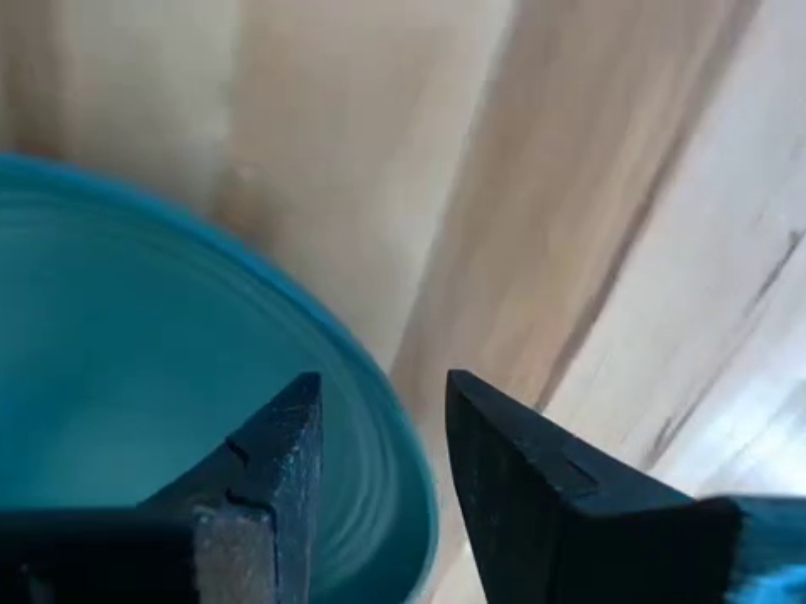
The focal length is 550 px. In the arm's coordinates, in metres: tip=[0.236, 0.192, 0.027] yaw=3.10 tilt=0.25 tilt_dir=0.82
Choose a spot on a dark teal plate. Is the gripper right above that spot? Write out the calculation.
Dark teal plate: at (37, 351)
Going straight down, the gripper lands at: (398, 301)
Gap right in the picture ≈ -0.101 m
Gap up in the picture ≈ -0.019 m
Picture right, in the arm's axes = (cos(yaw), sin(yaw)) = (cos(3.10), sin(3.10)) = (-0.999, 0.042)
Picture up, in the arm's axes = (-sin(yaw), cos(yaw)) = (-0.042, -0.999)
Move = gap right · picture right + gap up · picture up = -0.101 · (-0.999, 0.042) + (-0.019) · (-0.042, -0.999) = (0.102, 0.015) m
Goal = tip + move = (0.236, 0.192) + (0.102, 0.015) = (0.338, 0.207) m
Length of the move = √(0.102² + 0.015²) = 0.103 m
Lined up (within 0.02 m)? 0.103 ≥ 0.02, so no
